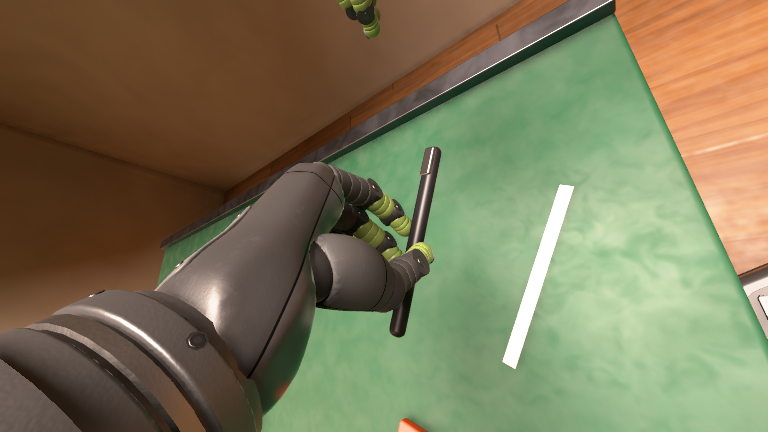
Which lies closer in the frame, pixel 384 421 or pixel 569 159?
pixel 569 159

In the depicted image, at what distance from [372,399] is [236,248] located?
43.6 centimetres

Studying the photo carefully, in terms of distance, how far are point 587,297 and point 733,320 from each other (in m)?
0.10

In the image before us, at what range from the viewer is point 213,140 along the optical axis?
222.1 centimetres

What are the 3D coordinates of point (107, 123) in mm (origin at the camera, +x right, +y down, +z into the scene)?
(-1974, -660, 1998)

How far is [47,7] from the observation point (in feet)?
4.17

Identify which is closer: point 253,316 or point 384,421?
point 253,316

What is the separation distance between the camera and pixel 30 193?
1.99 meters

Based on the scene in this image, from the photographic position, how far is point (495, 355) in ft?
1.09

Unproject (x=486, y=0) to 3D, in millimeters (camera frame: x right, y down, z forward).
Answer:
(478, -1005, 1305)

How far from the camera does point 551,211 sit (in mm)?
333

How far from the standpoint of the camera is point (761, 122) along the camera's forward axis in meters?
0.74

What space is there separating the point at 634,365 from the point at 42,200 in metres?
3.23

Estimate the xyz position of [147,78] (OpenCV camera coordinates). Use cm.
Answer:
(-139.4, -81.1, 165.0)

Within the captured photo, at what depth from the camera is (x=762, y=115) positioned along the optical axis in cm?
74.5

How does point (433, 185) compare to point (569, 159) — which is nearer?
point (433, 185)

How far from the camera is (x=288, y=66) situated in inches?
63.19

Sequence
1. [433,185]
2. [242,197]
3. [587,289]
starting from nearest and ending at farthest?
[433,185] → [587,289] → [242,197]

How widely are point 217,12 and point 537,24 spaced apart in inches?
60.16

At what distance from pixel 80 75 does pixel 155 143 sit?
663 millimetres

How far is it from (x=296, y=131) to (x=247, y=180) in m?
0.97

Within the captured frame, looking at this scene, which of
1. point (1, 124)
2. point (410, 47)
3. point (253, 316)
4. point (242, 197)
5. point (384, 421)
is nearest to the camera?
point (253, 316)

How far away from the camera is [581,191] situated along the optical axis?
12.65 inches
